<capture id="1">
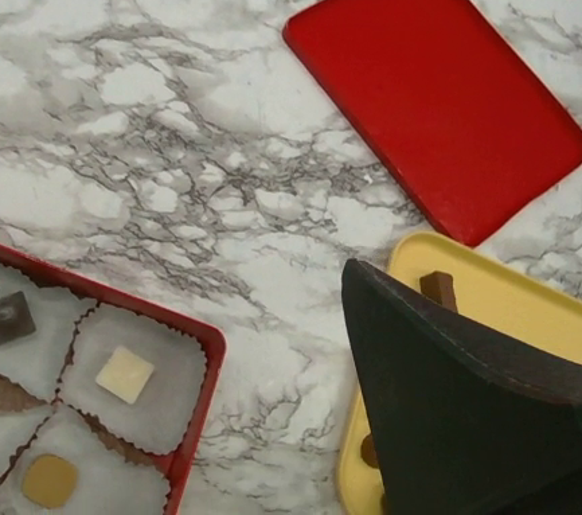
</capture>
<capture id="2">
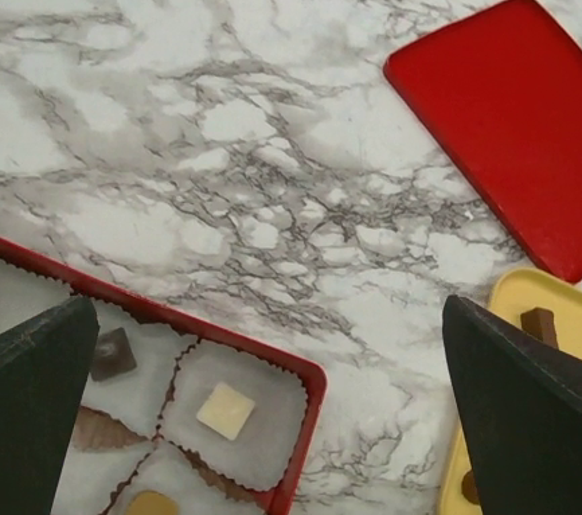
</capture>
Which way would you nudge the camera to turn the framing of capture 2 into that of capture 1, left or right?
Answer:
right
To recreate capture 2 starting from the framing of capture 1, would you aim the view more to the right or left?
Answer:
left
